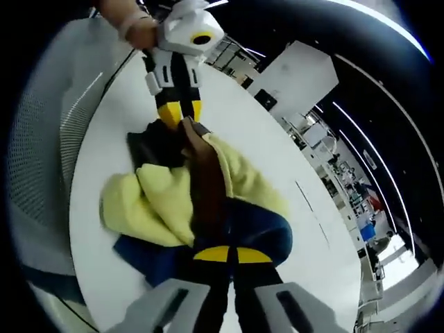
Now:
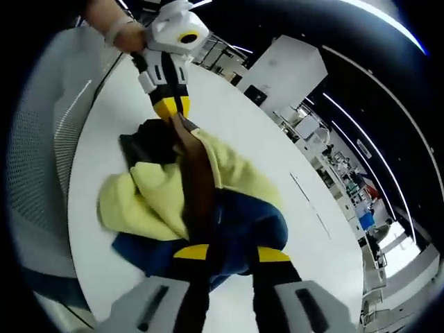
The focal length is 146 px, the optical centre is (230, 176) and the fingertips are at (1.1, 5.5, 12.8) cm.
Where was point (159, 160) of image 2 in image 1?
[167, 163]
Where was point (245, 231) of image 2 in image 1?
[254, 242]
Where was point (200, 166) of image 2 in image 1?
[209, 171]
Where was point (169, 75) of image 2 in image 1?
[179, 77]
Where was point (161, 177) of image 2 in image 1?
[169, 180]
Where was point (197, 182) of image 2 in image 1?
[206, 188]
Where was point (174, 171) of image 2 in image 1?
[182, 174]
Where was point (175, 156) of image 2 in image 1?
[183, 159]
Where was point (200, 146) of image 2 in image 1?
[212, 152]
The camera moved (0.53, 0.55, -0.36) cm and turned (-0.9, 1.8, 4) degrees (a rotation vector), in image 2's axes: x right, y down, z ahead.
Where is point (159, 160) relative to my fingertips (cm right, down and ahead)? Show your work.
In image 1: (167, 163)
Lens distortion: small
Without the rotation = (167, 163) rotated by (0.9, -1.8, -4) degrees = (161, 165)
Disparity in y = 165 - 160 = 5 px, too small to triangulate
Depth ≈ 16.1 cm
Right of the camera ≈ -8.5 cm
Down from the camera ≈ -2.0 cm
From the fingertips = (right, down, depth) - fingertips = (-8.5, -2.0, 16.1) - (1.1, 5.5, 12.8) = (-9.6, -7.5, 3.3) cm
Between the fingers? no
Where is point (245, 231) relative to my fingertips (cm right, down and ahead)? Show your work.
In image 1: (254, 242)
Lens distortion: small
Without the rotation = (254, 242) rotated by (0.9, -1.8, -4) degrees = (254, 237)
Disparity in x = 254 - 245 = 9 px, too small to triangulate
Depth ≈ 11.2 cm
Right of the camera ≈ 1.3 cm
Down from the camera ≈ 4.5 cm
From the fingertips = (right, down, depth) - fingertips = (1.3, 4.5, 11.2) - (1.1, 5.5, 12.8) = (0.2, -1.0, -1.6) cm
Between the fingers? maybe
